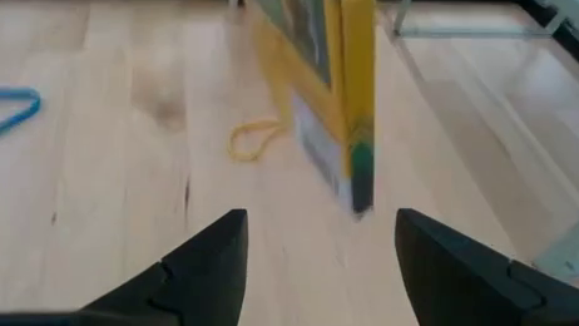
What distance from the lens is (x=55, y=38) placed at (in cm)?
39.5

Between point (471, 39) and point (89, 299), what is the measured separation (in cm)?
49.1

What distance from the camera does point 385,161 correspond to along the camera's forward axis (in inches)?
13.75

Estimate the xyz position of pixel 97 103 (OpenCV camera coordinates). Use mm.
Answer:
(-165, -51, 347)

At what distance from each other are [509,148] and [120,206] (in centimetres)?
34.2

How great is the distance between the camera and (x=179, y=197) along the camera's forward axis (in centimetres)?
29.8

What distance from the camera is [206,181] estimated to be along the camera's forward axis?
310mm

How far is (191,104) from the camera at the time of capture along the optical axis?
1.186 feet

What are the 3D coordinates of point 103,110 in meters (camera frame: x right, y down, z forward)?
(-0.158, -0.044, 0.343)

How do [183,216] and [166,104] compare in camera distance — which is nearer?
[183,216]

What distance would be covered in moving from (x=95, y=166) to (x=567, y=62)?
54.1cm

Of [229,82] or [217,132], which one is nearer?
[217,132]

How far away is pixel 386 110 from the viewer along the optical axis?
393mm

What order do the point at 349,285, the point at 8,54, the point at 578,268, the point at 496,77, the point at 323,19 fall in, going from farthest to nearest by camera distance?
the point at 496,77 > the point at 8,54 > the point at 578,268 > the point at 349,285 > the point at 323,19

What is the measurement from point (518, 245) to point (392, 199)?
0.100 metres

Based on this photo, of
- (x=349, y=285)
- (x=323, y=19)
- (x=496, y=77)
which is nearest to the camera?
(x=323, y=19)

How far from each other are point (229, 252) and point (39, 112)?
0.323 m

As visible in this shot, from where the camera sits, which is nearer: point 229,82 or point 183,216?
point 183,216

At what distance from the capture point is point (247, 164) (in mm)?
326

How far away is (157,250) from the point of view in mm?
269

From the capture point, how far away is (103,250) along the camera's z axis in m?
0.264

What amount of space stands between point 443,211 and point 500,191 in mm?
64

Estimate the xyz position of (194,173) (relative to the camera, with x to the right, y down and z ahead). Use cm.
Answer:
(-7.3, 0.8, 31.3)
